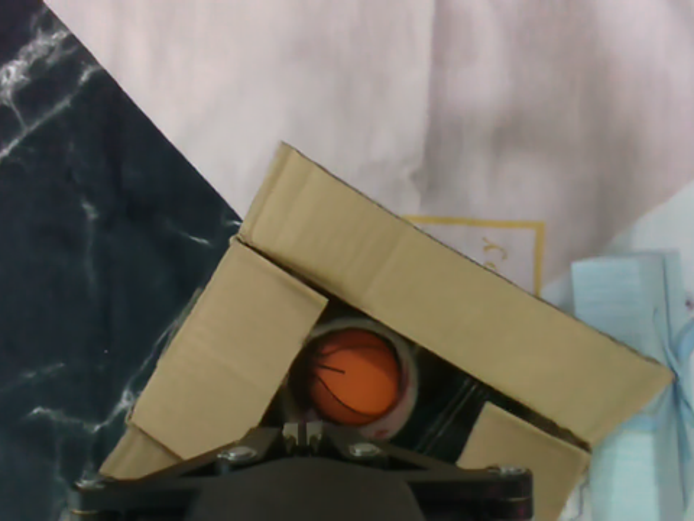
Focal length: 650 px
How far into the scene is the point at (489, 157), counting from the camera in millimetres? No need to be exact.

around 462mm

How far is it from the point at (240, 167) over to the point at (232, 188) in millimetres? No need to be exact.

around 17mm

the depth at the point at (240, 167) in millimetres? No need to be exact.

around 460mm

I need the actual distance from the point at (409, 99) to the point at (483, 327), not the on-screen one. (in millimetres) No need to be exact.

around 211mm

is the point at (232, 188) nearer to camera compared to the point at (483, 327)
(Y/N)

N

Estimate how far from the lens the point at (409, 99) is. (in millimetres) No need to be exact.

around 460mm

Could you estimate how far the point at (54, 148) is from the camera in millimetres? No need to be exact.

around 456mm

